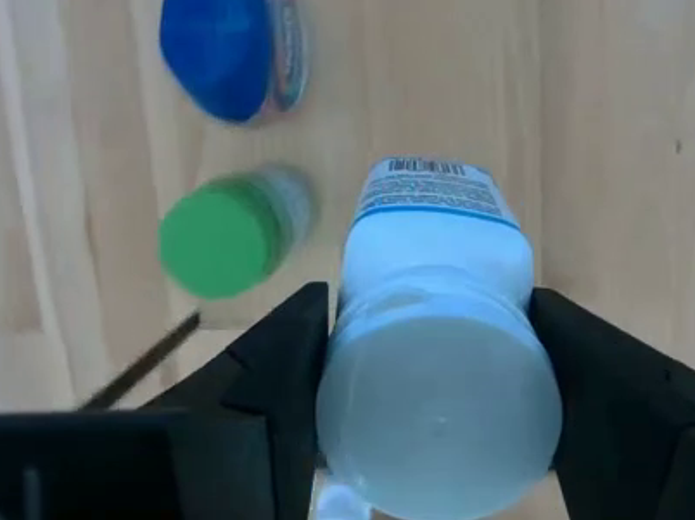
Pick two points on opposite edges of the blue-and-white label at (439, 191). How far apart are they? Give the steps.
Real size ≈ 3.1 cm
Opposite edges: (364, 189), (501, 193)
Apparent size = √((501 - 364)² + (193 - 189)²) = 137 px
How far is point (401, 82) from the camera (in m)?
0.30
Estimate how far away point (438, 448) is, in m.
0.09
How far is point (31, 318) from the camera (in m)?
0.39
